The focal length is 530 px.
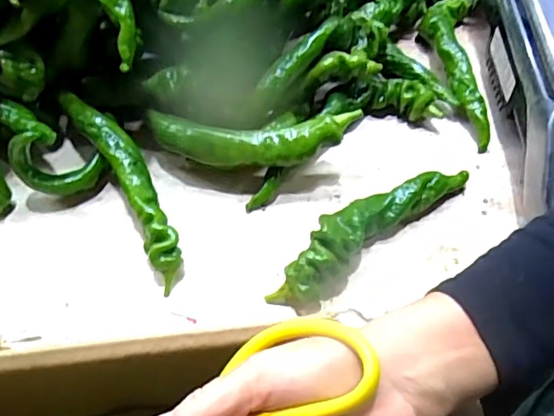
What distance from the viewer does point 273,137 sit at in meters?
0.494

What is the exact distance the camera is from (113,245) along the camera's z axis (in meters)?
0.498

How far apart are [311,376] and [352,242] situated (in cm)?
23.0

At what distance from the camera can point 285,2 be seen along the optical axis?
20.32 inches

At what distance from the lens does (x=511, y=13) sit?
55.0 cm

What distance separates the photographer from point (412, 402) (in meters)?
0.244

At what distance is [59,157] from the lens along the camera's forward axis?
0.553 metres

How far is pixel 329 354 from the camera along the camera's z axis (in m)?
0.238

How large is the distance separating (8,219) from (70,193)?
0.212 ft

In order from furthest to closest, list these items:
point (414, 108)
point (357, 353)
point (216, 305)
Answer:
point (414, 108), point (216, 305), point (357, 353)

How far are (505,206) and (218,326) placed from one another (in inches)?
11.91

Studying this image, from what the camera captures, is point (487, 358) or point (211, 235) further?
point (211, 235)

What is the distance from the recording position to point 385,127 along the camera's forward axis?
0.582 m

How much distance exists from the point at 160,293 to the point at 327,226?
0.520ft

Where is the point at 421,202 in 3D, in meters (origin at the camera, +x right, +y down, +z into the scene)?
(0.136, -0.004, 0.499)

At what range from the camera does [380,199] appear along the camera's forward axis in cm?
49.4

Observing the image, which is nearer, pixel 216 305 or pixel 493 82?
pixel 216 305

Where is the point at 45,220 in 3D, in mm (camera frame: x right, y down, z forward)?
(-218, 13, 509)

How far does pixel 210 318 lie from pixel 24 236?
0.194 meters

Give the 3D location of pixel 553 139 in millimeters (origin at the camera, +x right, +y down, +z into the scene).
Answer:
(238, -58, 458)

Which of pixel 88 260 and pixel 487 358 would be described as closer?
pixel 487 358

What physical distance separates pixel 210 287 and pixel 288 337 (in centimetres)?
22.6

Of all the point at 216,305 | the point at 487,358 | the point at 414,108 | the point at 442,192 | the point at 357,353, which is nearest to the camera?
the point at 357,353
